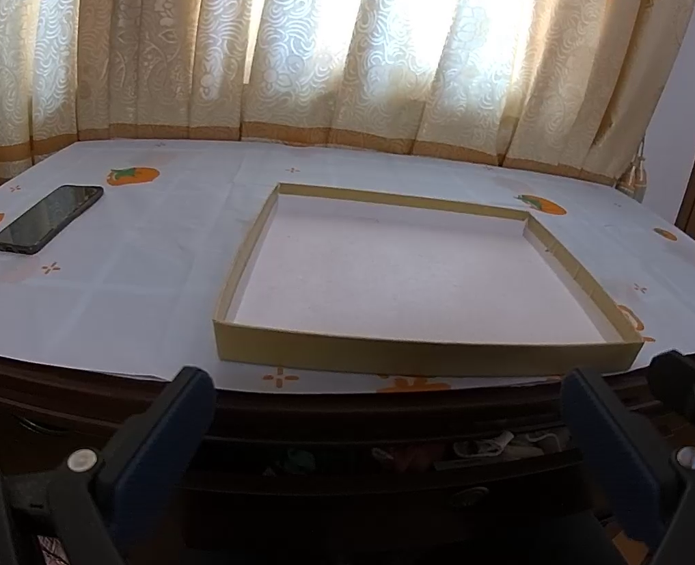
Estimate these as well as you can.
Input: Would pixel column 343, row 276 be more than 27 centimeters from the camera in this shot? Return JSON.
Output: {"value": true}
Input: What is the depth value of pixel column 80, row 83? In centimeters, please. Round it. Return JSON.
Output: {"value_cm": 56}
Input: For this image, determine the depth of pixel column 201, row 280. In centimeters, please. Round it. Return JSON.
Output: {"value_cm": 31}
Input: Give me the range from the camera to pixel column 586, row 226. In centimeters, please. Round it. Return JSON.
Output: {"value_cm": 51}
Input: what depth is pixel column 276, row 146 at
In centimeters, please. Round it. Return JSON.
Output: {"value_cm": 67}
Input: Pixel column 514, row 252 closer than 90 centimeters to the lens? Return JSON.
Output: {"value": true}
